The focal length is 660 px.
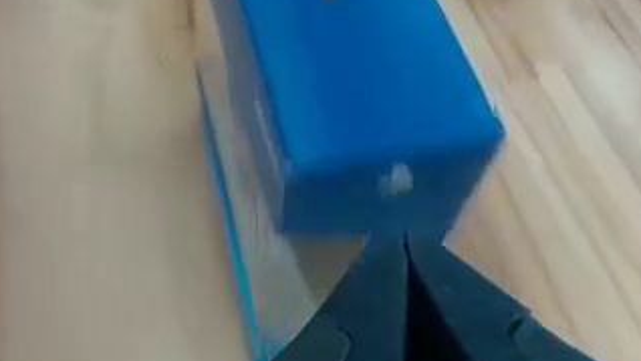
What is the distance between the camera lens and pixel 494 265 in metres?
0.373

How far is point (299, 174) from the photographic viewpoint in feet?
0.569

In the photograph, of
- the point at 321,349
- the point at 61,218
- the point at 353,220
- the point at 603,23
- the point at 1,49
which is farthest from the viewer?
the point at 603,23

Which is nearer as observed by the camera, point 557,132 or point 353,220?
point 353,220

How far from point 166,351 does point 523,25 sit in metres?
0.352

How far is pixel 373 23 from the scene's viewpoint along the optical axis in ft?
0.643

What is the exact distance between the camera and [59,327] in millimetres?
317

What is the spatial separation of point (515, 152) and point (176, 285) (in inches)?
9.00

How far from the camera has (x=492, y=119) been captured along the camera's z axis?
186 mm

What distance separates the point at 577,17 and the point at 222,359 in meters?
0.384

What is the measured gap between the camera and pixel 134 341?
12.56 inches

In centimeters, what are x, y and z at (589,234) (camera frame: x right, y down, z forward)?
(16.5, 3.3, 39.5)

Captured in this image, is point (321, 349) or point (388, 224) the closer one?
point (321, 349)

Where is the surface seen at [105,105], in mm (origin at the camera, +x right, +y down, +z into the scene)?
(-128, -45, 392)

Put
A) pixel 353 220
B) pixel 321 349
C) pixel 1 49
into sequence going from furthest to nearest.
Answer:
pixel 1 49 → pixel 353 220 → pixel 321 349

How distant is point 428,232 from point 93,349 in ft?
0.596

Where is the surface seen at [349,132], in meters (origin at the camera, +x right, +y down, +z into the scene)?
(0.008, -0.013, 0.176)

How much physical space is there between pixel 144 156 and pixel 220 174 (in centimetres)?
5.8

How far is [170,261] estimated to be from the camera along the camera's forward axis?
0.344 m

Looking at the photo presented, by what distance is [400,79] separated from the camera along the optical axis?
0.612 feet

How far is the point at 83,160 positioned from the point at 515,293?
0.253 meters

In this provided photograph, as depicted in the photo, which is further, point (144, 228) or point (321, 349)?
point (144, 228)

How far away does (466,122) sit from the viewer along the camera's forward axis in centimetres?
18.4
